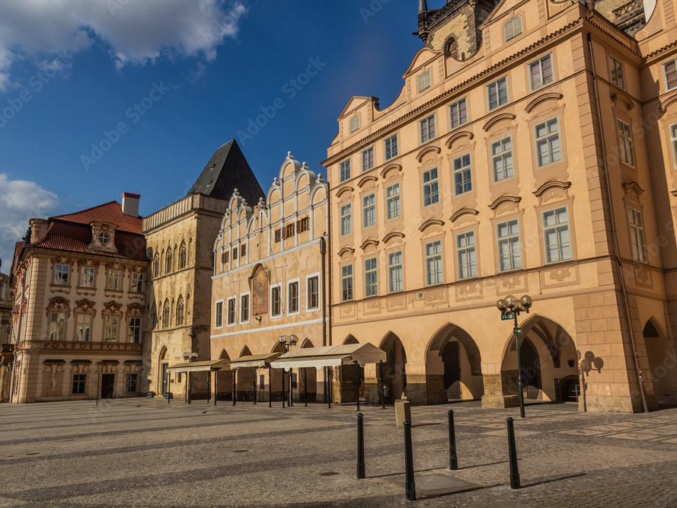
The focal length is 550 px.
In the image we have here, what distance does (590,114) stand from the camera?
18983 mm

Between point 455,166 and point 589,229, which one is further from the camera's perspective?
point 455,166

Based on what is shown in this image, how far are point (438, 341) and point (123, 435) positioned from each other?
43.7 ft

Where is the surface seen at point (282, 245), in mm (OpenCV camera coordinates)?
(-3485, -524, 34268)

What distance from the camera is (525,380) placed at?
26.9m

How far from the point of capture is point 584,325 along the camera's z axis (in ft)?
59.6

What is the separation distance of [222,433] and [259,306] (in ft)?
66.8

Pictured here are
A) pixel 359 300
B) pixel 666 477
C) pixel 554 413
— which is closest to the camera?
pixel 666 477

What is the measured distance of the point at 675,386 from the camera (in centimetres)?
1985

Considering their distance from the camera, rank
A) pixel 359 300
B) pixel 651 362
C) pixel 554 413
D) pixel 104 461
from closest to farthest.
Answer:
pixel 104 461 → pixel 554 413 → pixel 651 362 → pixel 359 300

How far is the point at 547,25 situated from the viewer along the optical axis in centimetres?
2090

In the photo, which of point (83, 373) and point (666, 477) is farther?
point (83, 373)

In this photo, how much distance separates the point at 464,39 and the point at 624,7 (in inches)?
472

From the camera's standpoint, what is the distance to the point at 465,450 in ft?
35.6

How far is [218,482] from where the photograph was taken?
846 centimetres

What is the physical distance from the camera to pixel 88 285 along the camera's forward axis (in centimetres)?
4794

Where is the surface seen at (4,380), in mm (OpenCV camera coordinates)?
(-30429, 11530, 49361)

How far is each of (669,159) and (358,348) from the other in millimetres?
13692

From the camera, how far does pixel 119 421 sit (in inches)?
830

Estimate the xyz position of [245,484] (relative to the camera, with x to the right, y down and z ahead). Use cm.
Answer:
(-141, 349, 830)

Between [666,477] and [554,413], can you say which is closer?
[666,477]

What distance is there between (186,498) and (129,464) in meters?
3.46

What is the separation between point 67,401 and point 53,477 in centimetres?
3977
